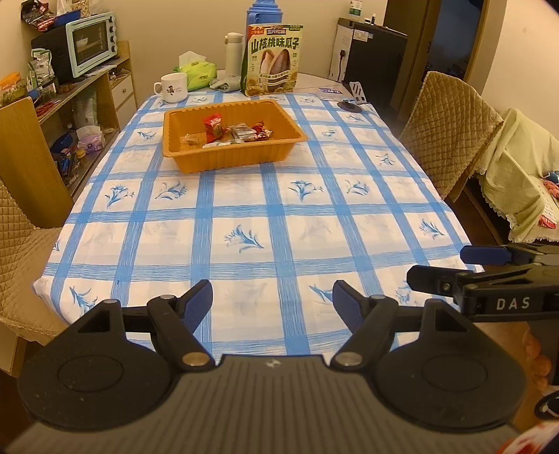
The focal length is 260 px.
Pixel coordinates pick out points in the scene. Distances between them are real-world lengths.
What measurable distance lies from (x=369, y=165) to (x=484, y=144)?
2.015ft

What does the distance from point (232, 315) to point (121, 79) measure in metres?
1.50

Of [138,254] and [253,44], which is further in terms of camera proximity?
[253,44]

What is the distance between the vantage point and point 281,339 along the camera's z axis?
0.29 meters

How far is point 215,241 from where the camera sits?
38.6 cm

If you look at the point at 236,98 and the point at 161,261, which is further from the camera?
the point at 236,98

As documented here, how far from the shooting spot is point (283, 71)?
0.77 metres

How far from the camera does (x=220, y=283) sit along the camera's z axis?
0.34 metres

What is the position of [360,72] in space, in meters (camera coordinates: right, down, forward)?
(0.436, -0.743, 1.097)

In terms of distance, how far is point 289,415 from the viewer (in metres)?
0.04

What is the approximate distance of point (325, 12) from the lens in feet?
3.58

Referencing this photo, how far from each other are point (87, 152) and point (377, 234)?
129.8 centimetres

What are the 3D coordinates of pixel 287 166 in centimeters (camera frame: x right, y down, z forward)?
(3.0, -11.4, 53.0)

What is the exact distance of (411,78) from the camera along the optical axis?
2.38 metres

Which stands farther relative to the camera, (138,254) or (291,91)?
(291,91)

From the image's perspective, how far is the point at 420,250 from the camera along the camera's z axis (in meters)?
0.41

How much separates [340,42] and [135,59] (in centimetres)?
120.5

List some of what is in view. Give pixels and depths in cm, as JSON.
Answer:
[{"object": "table", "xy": [245, 210], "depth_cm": 43.6}, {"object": "green tissue pack", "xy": [197, 72], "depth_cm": 77.8}, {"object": "orange tray", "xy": [196, 154], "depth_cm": 43.3}, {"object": "white mug", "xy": [174, 87], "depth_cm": 68.8}, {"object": "mint toaster oven", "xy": [93, 42], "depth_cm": 87.4}]
